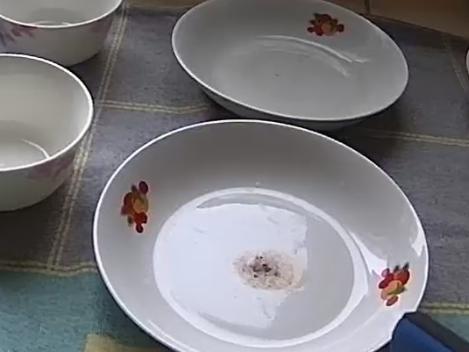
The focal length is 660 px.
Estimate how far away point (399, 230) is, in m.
0.359
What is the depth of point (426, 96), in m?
0.507
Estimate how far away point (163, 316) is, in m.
0.322
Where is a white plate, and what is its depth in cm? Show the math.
Pixel: (262, 247)
Opposite edges: (95, 247), (426, 247)
Apparent span = 426 - 95 = 331 px
True span ~ 18.0 cm
Depth = focal length * true span / apparent span = 660 * 18.0 / 331 = 35.9 cm
